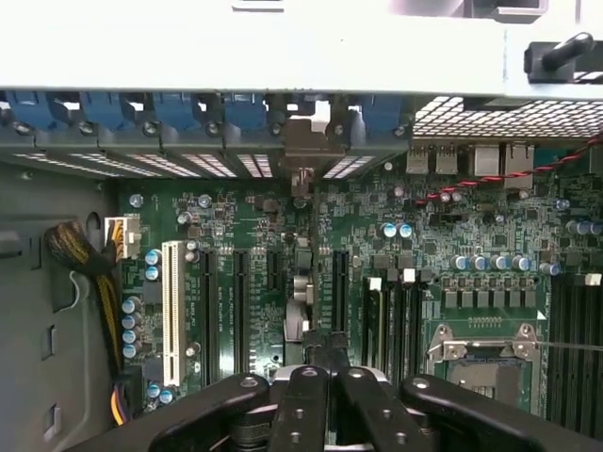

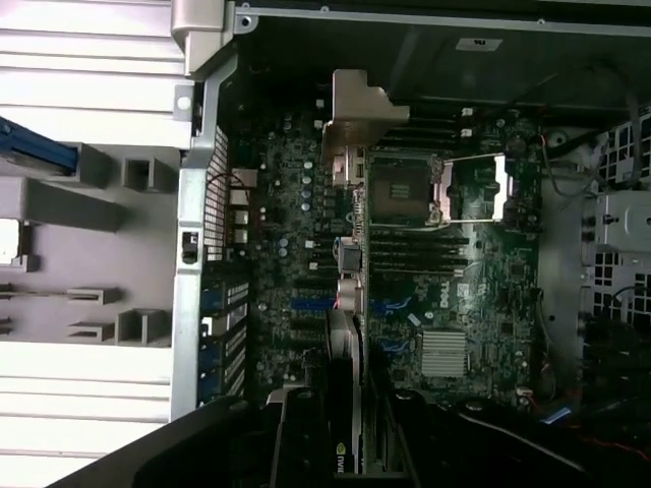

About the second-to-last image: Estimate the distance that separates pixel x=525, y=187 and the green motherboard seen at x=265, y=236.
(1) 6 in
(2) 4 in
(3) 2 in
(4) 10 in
(1)
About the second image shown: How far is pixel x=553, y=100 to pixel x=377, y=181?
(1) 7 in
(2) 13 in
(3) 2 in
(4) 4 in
(1)
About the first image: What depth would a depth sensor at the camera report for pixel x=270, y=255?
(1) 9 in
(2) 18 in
(1)
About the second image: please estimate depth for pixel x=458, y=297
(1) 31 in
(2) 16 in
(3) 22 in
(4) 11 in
(2)
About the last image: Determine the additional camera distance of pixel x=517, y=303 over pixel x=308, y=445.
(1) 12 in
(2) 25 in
(1)
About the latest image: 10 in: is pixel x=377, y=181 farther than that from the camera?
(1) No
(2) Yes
(2)
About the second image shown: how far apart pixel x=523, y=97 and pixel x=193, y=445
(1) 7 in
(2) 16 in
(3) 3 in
(2)
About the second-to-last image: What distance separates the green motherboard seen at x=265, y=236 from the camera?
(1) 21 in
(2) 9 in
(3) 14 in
(2)
